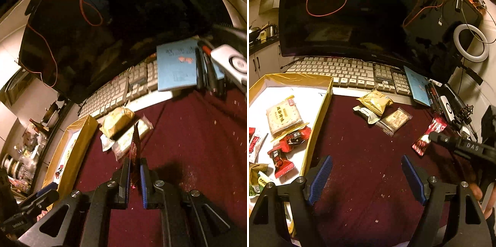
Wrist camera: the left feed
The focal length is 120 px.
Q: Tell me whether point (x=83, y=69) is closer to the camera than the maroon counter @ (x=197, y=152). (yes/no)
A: no
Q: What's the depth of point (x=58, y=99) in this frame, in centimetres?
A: 140.2 centimetres
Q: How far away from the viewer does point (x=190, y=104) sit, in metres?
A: 0.161 metres
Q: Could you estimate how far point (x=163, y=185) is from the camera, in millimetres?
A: 72 millimetres
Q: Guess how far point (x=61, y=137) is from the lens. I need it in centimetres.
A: 107.3 centimetres
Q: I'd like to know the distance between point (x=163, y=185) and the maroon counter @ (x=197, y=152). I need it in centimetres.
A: 7.2 centimetres
